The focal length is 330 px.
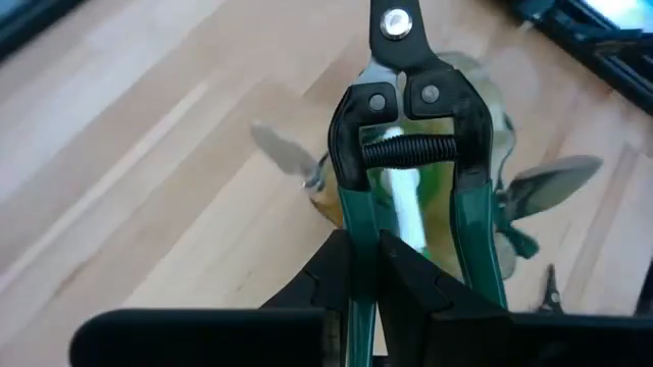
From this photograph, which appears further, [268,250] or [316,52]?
[316,52]

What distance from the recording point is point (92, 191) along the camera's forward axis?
0.307 meters

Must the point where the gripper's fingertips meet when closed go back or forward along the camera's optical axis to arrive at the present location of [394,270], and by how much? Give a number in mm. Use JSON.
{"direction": "back", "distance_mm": 33}

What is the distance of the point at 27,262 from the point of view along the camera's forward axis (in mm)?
284

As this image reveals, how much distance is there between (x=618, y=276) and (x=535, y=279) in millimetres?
120

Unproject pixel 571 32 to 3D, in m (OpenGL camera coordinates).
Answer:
(0.334, 0.213, -0.450)

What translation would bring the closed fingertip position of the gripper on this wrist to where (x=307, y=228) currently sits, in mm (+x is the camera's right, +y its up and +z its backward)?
(-32, -24, -230)

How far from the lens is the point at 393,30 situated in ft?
0.306

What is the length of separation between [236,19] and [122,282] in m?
0.301

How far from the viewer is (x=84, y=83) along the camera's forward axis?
1.075 feet

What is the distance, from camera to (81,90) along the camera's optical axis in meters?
0.326

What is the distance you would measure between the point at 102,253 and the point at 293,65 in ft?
0.890

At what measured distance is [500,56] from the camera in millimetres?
444

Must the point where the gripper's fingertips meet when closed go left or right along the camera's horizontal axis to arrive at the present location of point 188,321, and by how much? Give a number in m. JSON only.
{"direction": "left", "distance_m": 0.025}

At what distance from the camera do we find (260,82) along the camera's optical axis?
1.201 ft

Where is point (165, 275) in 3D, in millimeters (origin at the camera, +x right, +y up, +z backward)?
(-151, -82, -303)

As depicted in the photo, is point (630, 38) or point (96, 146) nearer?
point (96, 146)

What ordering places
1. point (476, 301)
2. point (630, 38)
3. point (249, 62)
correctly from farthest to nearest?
1. point (630, 38)
2. point (249, 62)
3. point (476, 301)

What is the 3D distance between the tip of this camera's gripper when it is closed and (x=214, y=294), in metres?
0.244

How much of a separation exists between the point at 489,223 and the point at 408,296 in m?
0.041

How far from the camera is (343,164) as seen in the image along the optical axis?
10.0 cm

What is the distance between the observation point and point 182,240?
12.32 inches

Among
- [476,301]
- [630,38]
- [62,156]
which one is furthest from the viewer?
[630,38]

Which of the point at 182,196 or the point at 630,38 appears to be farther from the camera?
the point at 630,38

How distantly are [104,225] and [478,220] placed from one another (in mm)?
327

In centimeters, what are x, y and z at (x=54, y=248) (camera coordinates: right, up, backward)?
(-24.4, -5.5, -29.0)

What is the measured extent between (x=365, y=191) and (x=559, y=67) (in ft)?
1.673
